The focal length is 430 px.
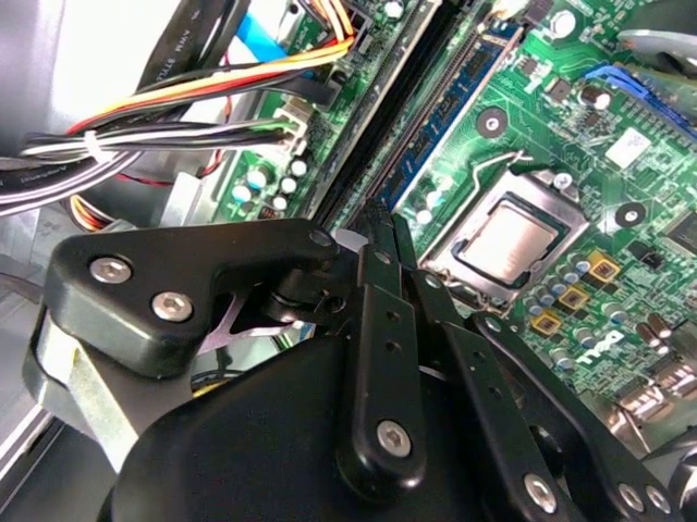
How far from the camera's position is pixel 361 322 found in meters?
0.091

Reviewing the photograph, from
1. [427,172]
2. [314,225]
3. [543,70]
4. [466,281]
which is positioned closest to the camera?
[314,225]

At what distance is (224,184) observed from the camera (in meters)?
0.193

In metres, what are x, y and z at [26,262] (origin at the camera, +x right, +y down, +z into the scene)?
(-0.121, 0.002, 0.162)

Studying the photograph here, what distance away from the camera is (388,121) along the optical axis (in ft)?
0.544

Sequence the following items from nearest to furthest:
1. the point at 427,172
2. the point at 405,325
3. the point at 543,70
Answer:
the point at 405,325
the point at 543,70
the point at 427,172

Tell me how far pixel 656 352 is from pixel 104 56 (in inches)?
11.72

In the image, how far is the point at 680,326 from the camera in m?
0.210

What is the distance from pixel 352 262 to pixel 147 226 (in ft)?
0.453

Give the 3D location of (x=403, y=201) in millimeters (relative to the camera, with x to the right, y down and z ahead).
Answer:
(24, -24, 185)

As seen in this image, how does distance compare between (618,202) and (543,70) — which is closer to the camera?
(543,70)

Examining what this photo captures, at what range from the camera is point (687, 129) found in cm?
15.5

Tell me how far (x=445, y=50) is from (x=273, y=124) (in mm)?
66

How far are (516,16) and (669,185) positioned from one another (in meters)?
0.099

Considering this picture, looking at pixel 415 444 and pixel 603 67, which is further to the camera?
pixel 603 67

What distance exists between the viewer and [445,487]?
0.071 m

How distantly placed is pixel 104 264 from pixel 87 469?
0.188 metres

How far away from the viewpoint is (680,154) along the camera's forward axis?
0.168m

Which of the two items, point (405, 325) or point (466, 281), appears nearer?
point (405, 325)

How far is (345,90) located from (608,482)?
14.3cm

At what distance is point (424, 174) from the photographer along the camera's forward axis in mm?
179

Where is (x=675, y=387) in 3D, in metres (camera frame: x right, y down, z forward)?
(0.171, 0.068, 0.222)

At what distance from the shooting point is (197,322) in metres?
0.075
